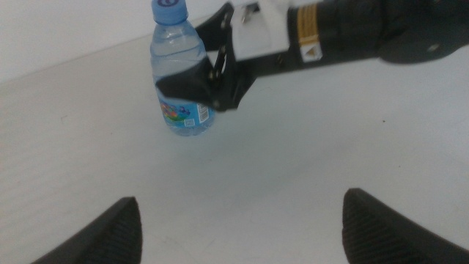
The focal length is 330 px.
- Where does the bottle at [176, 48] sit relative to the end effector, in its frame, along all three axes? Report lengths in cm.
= left: 5.9, up: 3.3 and forward: 22.6
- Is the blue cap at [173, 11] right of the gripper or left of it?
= left
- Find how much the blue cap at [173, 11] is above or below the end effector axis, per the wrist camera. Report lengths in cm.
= up: 6.6
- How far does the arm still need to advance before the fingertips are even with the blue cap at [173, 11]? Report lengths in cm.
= 21.7
